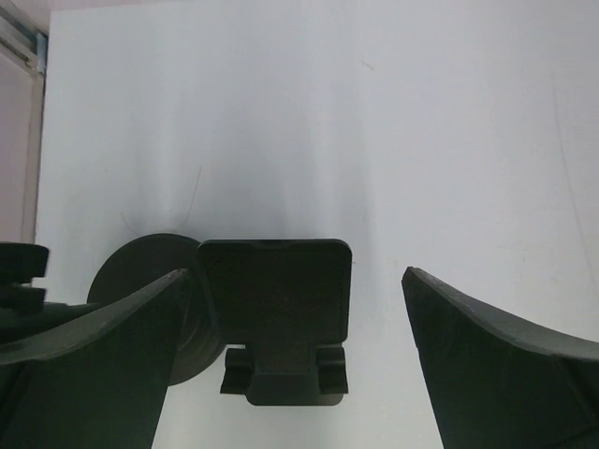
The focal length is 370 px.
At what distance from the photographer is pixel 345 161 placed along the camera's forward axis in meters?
0.288

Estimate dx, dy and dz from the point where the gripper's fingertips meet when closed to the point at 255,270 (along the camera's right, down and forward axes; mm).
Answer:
(-19, 1, 12)

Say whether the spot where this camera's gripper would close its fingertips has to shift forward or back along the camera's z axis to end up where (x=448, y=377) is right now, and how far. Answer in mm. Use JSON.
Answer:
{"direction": "back", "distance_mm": 42}

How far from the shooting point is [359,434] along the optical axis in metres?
0.257

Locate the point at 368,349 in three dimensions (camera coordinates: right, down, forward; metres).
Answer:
(0.048, 0.089, 0.266)

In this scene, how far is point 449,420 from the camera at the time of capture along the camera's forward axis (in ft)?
0.348

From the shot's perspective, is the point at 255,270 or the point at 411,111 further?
the point at 411,111

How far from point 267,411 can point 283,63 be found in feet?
0.897

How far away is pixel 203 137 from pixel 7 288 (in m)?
0.196

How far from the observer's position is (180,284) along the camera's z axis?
137mm

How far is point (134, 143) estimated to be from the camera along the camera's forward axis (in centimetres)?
30.1

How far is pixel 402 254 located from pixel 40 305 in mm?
222

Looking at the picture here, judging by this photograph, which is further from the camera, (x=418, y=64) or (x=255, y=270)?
(x=418, y=64)

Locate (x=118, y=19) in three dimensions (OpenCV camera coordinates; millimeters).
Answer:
(-162, -183, 318)

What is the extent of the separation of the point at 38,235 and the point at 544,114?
41.5 centimetres

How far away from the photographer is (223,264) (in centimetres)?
16.0

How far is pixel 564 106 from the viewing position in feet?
0.933

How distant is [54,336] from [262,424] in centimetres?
21.5

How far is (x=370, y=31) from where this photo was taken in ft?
0.997

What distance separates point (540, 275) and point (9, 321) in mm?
310

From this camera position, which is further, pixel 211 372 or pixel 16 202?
pixel 16 202

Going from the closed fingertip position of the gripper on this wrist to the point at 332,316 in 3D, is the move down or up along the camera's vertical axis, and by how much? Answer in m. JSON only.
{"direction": "down", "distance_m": 0.025}

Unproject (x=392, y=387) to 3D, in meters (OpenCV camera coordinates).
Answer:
(0.064, 0.115, 0.261)

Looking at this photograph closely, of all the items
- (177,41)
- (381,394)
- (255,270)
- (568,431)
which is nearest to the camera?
(568,431)

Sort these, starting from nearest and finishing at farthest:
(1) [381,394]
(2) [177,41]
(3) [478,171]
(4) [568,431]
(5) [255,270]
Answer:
(4) [568,431] → (5) [255,270] → (1) [381,394] → (3) [478,171] → (2) [177,41]

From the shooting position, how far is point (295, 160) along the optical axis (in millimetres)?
291

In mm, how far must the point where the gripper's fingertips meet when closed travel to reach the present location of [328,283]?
21
